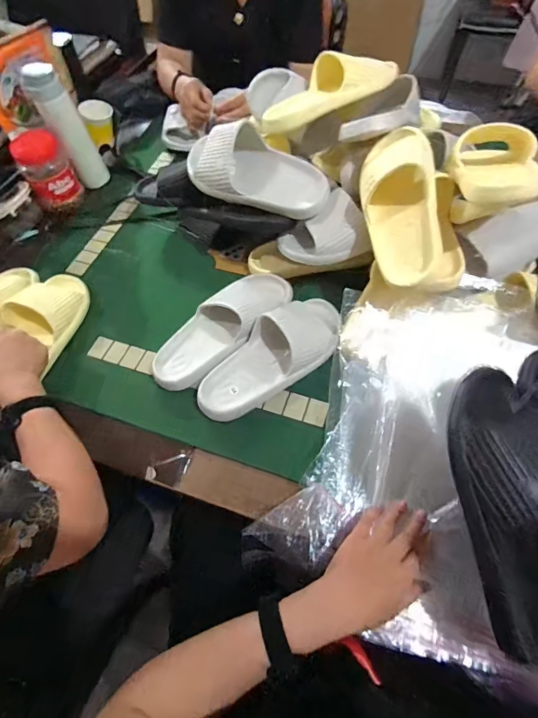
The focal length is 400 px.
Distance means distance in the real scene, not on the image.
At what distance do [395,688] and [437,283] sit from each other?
1.868 ft

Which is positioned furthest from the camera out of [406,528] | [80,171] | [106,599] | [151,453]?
[80,171]

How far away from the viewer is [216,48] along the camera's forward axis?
1.05 meters

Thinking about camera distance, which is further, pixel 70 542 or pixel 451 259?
pixel 451 259

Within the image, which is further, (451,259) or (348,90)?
(348,90)

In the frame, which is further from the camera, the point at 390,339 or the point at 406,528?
the point at 390,339

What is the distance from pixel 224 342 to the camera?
0.61m

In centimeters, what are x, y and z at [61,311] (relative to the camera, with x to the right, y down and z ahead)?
(-34.9, -8.0, 66.5)

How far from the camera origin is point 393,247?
21.76 inches

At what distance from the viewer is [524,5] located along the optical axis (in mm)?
1489

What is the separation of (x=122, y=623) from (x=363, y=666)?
0.41 meters

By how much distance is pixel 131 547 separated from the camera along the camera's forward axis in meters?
0.74

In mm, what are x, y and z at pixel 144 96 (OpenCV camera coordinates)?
(-311, -654, 987)

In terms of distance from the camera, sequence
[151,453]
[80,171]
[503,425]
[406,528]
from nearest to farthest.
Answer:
[503,425], [406,528], [151,453], [80,171]

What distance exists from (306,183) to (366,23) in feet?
6.01

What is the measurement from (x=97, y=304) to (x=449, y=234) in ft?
1.92

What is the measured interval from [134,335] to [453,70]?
2.00 meters

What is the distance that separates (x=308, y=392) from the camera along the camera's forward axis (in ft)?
1.92

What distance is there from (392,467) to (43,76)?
861mm

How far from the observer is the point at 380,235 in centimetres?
56.1

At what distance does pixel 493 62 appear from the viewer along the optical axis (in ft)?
5.35

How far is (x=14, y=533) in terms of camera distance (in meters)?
0.38

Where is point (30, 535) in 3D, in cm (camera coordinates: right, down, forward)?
(-23.4, 17.3, 38.8)
